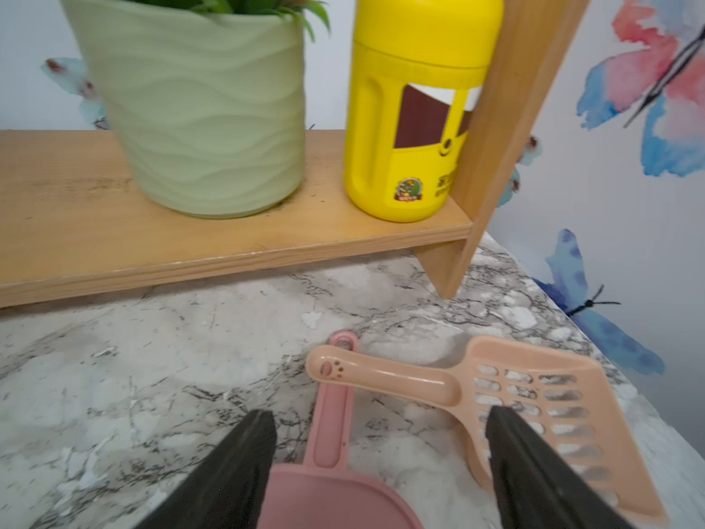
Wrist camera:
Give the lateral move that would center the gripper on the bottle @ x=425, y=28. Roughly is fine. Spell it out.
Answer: right one inch
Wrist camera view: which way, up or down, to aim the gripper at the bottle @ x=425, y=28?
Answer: up
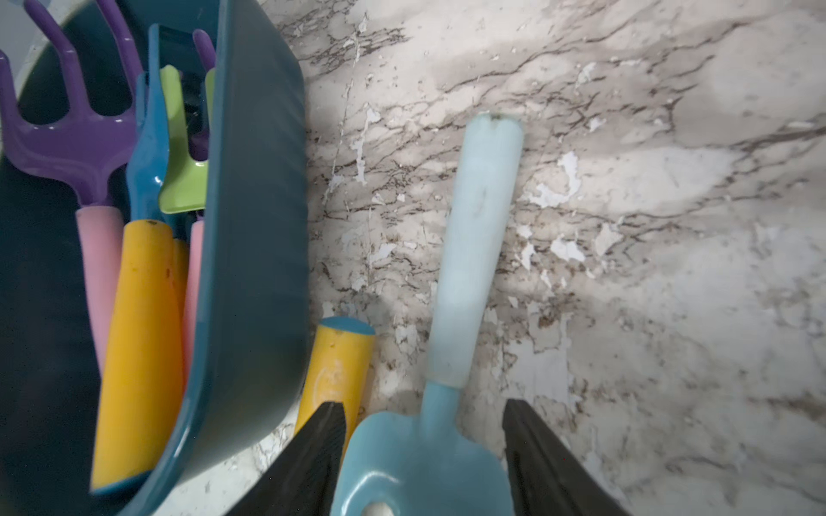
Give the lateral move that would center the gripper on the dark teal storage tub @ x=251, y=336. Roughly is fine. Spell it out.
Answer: left two inches
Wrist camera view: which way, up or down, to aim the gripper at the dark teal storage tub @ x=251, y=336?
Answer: up
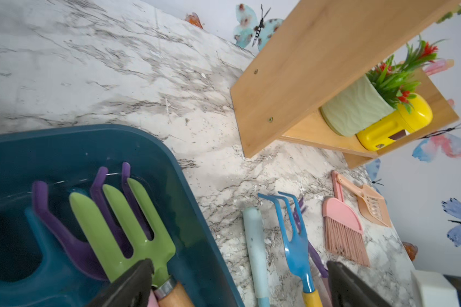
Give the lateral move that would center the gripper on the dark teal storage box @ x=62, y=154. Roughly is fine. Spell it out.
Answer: left six inches
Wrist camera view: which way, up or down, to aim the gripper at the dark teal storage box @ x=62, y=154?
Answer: up
